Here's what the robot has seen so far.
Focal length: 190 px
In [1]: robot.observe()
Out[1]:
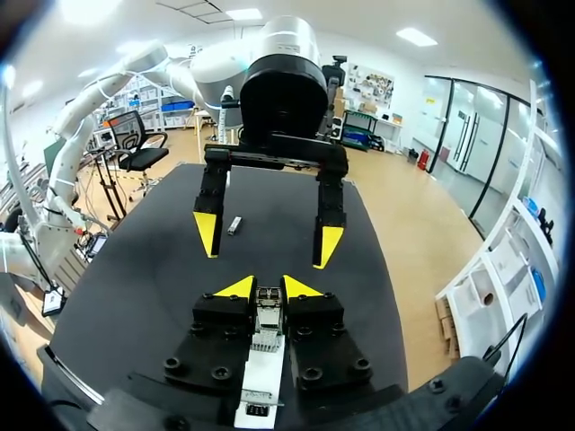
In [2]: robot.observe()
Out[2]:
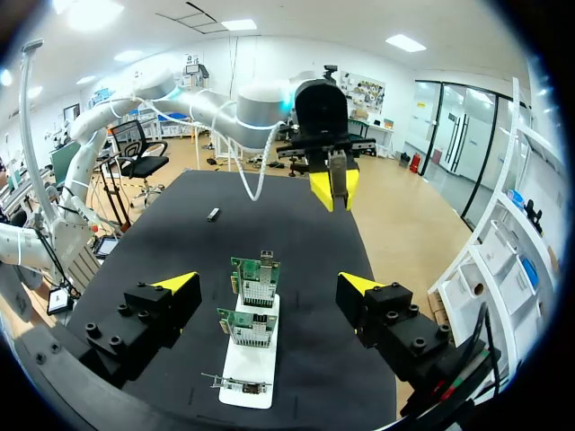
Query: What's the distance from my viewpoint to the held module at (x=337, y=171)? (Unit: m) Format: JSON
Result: {"result_m": 0.16}
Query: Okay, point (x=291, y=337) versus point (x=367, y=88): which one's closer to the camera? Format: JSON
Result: {"result": "point (x=291, y=337)"}
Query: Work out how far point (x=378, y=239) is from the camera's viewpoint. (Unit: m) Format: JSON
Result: {"result_m": 1.56}
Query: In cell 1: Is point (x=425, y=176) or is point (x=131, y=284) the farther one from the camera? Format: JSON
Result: {"result": "point (x=425, y=176)"}
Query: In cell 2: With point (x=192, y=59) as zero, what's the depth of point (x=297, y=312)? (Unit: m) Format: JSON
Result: {"result_m": -2.38}
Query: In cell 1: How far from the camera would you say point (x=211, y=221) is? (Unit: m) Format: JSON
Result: {"result_m": 0.15}
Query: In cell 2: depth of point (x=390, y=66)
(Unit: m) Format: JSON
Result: {"result_m": 2.59}
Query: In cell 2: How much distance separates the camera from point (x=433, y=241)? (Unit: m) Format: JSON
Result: {"result_m": 1.54}
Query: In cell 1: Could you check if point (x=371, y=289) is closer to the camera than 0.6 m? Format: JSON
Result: {"result": true}
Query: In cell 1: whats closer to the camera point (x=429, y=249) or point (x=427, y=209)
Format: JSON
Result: {"result": "point (x=429, y=249)"}
